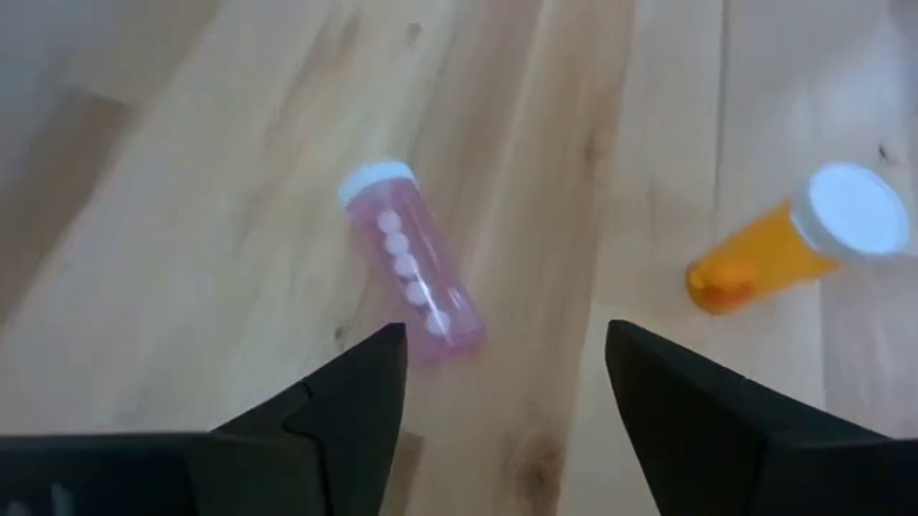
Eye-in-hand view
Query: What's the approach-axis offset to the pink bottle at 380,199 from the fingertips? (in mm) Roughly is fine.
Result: 58 mm
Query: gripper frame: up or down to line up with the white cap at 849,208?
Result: Up
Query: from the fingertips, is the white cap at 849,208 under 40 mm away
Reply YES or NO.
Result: NO
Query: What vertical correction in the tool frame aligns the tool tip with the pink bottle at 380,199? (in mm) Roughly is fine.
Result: 22 mm up
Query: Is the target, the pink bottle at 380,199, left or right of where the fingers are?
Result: Left
